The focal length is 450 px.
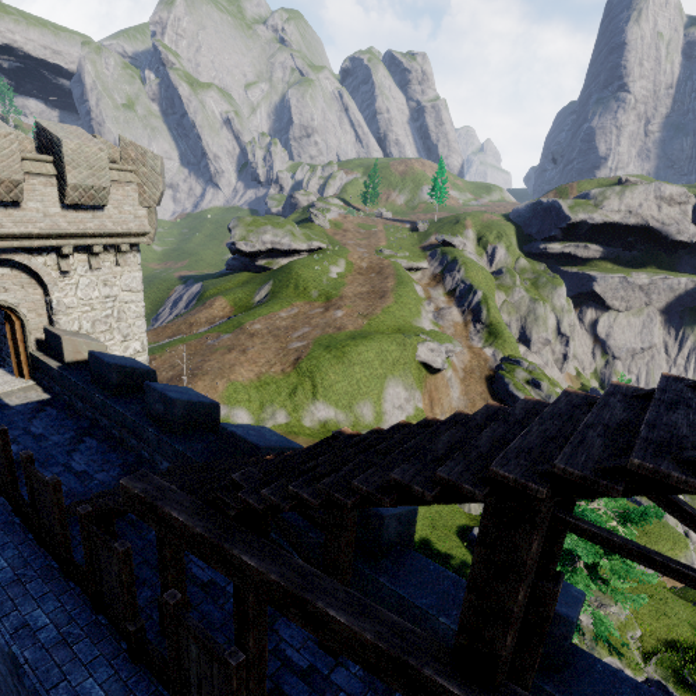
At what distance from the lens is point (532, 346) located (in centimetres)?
5977

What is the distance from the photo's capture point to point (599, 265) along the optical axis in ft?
226

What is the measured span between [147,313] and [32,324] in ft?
195

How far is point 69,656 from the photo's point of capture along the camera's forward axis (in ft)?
19.0

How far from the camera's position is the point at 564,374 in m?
59.8

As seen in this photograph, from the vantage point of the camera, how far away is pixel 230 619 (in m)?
7.46

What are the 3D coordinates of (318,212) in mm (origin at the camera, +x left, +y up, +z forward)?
(4515, 21660, 73275)

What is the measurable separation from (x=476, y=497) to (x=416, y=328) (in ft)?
151

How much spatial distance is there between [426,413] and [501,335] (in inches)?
597

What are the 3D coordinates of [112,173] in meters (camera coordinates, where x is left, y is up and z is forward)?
(7.83, 5.80, 15.86)

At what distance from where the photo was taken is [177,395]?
11026mm

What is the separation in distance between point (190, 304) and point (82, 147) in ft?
166

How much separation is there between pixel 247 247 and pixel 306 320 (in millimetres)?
20590

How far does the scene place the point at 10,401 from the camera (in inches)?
565

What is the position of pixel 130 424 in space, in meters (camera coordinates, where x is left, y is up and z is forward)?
(5.50, -1.97, 11.78)

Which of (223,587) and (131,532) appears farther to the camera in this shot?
(131,532)

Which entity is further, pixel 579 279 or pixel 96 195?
pixel 579 279

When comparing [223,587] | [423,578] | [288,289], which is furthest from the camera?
[288,289]

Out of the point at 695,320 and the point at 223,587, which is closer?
the point at 223,587

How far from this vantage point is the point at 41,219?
14317 millimetres

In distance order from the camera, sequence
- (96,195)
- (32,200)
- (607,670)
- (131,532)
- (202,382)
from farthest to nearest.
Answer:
1. (202,382)
2. (96,195)
3. (32,200)
4. (131,532)
5. (607,670)

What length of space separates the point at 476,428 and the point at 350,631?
1.90 m

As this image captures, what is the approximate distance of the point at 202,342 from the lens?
1751 inches
